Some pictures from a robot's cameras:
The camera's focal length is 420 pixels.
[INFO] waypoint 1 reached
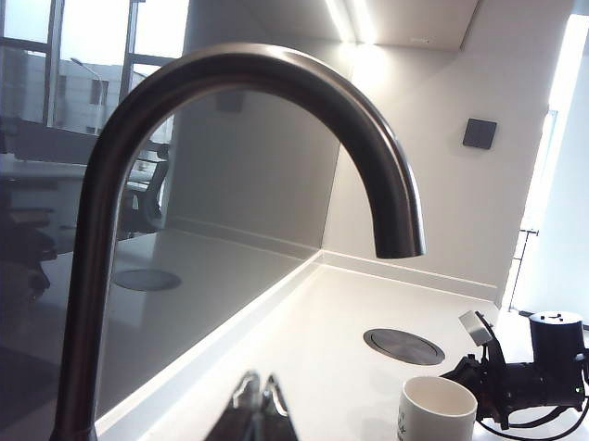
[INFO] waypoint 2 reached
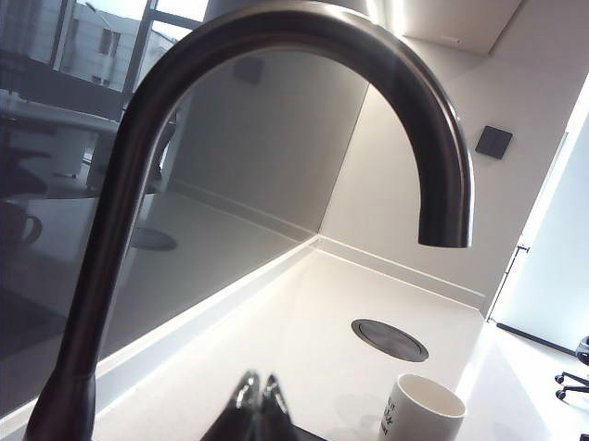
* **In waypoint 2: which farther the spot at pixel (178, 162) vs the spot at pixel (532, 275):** the spot at pixel (532, 275)
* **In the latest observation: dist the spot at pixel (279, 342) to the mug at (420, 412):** 29.9 cm
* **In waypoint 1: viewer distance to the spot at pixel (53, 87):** 32.8 cm
